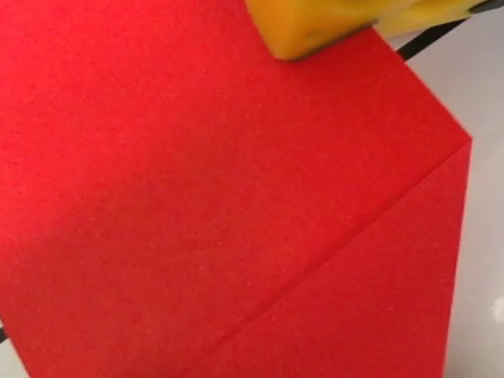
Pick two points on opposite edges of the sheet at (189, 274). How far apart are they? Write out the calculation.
Actual size ~ 9.7 cm
Edges: (19, 352), (471, 146)
Apparent size = sqrt((471 - 19)**2 + (352 - 146)**2) = 497 px
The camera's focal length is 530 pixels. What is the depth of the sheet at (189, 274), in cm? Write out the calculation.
Depth = focal length * actual size / apparent size = 530 * 9.7 / 497 = 10.3 cm
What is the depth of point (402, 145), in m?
0.103
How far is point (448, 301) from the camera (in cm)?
10.6
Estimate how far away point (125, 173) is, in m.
0.106
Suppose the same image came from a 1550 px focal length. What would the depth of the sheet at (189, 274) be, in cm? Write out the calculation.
Depth = focal length * actual size / apparent size = 1550 * 9.7 / 497 = 30.3 cm
